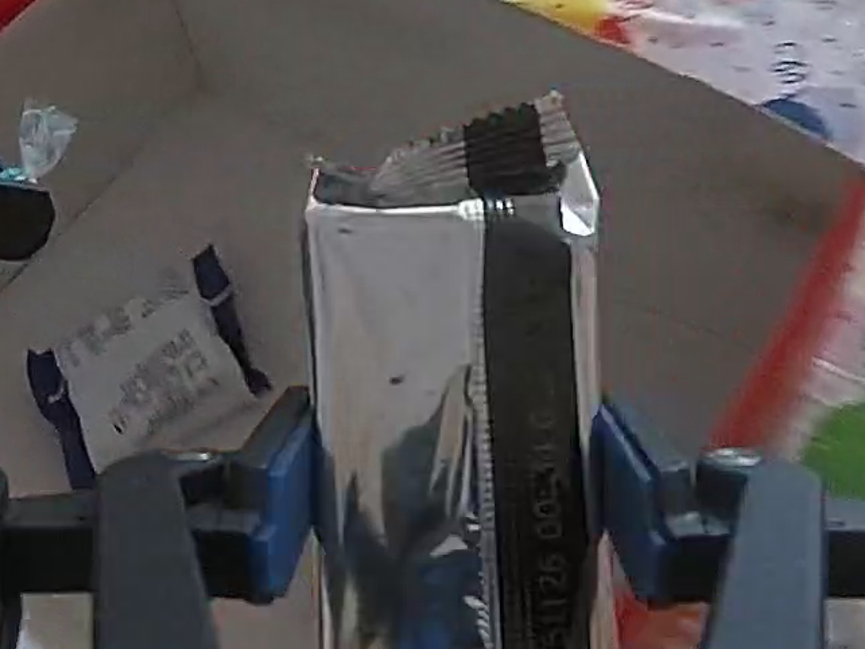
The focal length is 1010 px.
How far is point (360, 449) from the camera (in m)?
0.118
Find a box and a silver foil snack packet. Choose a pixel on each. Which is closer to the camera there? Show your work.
Box: pixel (217, 43), depth ~ 39.7 cm
Silver foil snack packet: pixel (450, 268), depth ~ 12.0 cm
Depths: 12.0 < 39.7
Answer: silver foil snack packet
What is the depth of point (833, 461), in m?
0.298
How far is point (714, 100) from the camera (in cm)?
25.8
